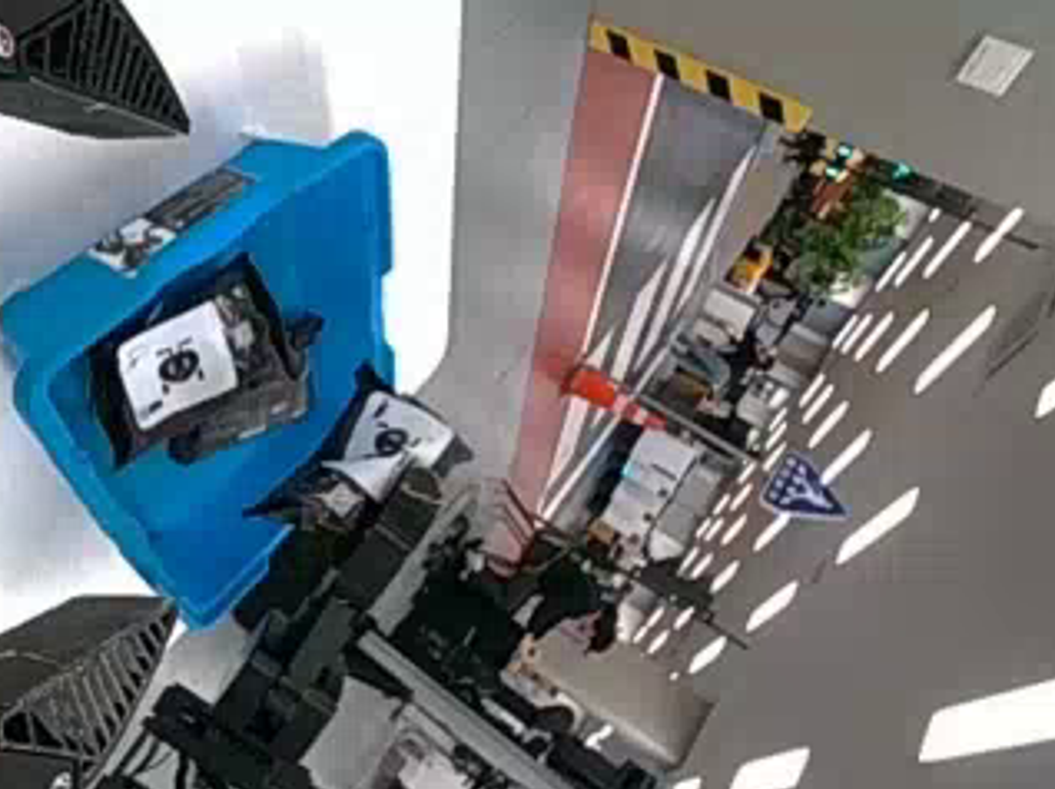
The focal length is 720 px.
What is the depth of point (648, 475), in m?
8.869
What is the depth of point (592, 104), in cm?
295.7
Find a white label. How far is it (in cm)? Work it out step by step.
Position in the image: (174, 359)
Endpoints: (126, 389), (227, 346)
Apparent span = √((227 - 126)² + (389 - 346)²) = 110 px
True span ≈ 6.2 cm
Distance from the camera = focal length · true span / apparent span = 720 · 6.2 / 110 = 40.6 cm
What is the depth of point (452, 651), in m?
2.373
